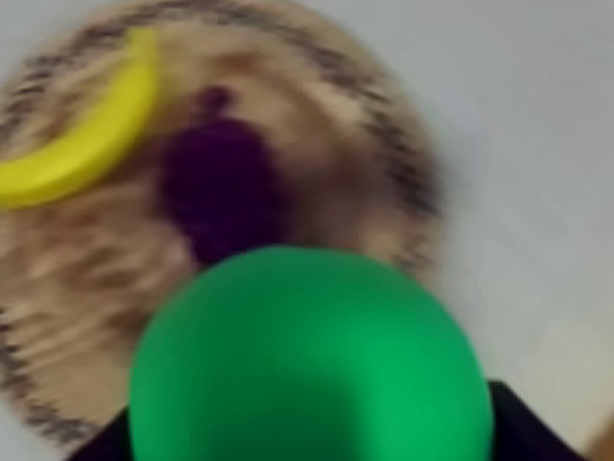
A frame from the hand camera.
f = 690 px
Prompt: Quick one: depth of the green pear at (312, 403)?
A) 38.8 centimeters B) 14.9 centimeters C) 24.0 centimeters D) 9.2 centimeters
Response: D

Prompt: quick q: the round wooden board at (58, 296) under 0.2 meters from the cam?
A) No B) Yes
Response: A

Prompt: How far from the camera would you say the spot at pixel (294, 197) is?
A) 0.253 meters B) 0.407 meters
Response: B

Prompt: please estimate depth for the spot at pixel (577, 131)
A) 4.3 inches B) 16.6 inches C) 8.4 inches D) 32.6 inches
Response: B

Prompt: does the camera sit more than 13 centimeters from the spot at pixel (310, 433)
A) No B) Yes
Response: A

